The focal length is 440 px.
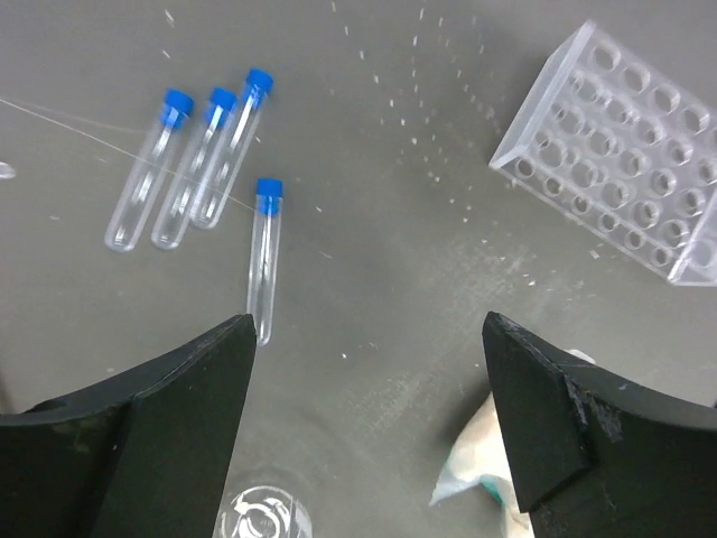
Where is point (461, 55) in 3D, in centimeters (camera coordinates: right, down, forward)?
(5.4, -11.9, 24.3)

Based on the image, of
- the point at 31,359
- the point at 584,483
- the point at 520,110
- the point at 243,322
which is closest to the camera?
the point at 584,483

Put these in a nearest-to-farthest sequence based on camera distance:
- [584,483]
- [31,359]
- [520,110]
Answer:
[584,483]
[31,359]
[520,110]

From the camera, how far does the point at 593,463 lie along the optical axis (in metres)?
0.076

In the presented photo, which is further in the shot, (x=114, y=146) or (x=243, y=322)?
(x=114, y=146)

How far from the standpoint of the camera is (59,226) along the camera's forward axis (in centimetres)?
21.7

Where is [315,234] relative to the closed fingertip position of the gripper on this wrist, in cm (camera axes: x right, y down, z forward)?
(-2.7, -3.8, 8.2)

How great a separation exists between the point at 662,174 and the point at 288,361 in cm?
21.9

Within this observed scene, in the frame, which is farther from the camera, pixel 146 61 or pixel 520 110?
pixel 520 110

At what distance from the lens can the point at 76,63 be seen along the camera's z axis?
21.9 cm

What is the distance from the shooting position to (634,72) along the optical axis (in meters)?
0.222

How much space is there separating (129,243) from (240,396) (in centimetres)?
12.9

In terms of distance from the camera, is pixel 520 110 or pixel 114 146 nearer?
pixel 114 146

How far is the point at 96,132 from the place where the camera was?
0.220 metres

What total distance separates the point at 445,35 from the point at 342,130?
0.080 m

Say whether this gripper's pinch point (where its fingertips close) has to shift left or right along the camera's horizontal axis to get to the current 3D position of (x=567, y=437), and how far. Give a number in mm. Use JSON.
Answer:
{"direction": "right", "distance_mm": 39}

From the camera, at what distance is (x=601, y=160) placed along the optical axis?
0.723 ft

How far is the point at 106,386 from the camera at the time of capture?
87mm

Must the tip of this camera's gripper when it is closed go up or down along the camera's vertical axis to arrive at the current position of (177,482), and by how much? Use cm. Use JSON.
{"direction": "down", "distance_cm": 2.6}

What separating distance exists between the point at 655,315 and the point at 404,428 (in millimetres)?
161

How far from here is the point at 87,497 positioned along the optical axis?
6.5 cm

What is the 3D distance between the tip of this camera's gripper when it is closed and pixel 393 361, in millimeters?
92

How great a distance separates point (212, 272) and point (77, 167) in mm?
85

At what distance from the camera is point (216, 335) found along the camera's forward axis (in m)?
0.121

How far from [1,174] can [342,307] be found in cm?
18.0

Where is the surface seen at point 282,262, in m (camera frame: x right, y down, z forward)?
(-0.043, -0.004, 0.230)

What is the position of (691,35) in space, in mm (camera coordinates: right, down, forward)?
(196, -140, 259)
